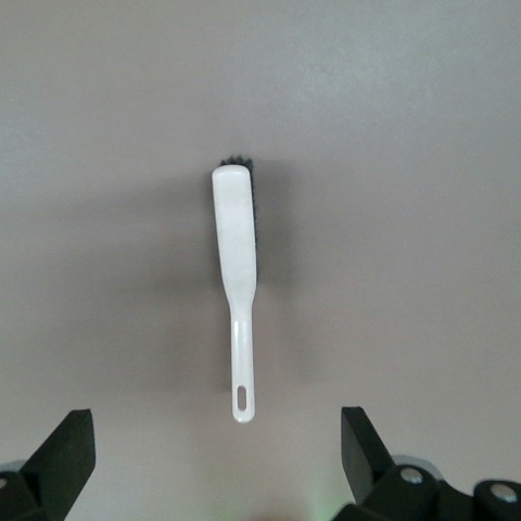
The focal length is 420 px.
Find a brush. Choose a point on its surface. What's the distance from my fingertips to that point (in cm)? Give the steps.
Where the fingertips would meet: pixel (218, 415), depth ≈ 16.4 cm
Brush: pixel (232, 179), depth ≈ 43.3 cm
Ahead = object depth − fingertip depth = 43.3 − 16.4 = 26.9 cm
Right of the fingertips ≈ -0.3 cm
Down from the fingertips ≈ -14.5 cm
Total distance = √(ahead² + right² + down²) = √(26.9² + (-0.3)² + (-14.5)²) = 30.6 cm
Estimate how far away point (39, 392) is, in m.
0.59
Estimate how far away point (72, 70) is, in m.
0.45
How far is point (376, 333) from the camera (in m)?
0.52
